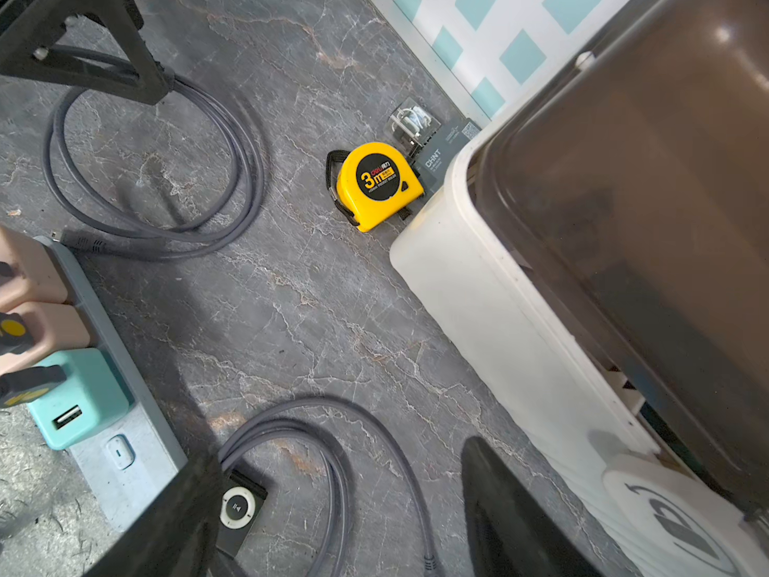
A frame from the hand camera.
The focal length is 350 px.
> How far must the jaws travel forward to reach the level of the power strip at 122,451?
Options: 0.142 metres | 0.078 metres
0.078 metres
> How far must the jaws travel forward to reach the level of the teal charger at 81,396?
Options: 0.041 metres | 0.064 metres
0.064 metres
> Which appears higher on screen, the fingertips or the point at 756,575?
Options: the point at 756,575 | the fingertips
the fingertips
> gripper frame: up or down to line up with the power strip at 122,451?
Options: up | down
down
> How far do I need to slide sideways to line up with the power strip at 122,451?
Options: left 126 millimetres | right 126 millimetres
left 126 millimetres
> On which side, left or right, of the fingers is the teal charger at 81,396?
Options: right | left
left
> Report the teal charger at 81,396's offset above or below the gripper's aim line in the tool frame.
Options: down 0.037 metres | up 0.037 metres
down 0.037 metres
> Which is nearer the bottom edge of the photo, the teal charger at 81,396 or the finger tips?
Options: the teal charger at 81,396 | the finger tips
the finger tips
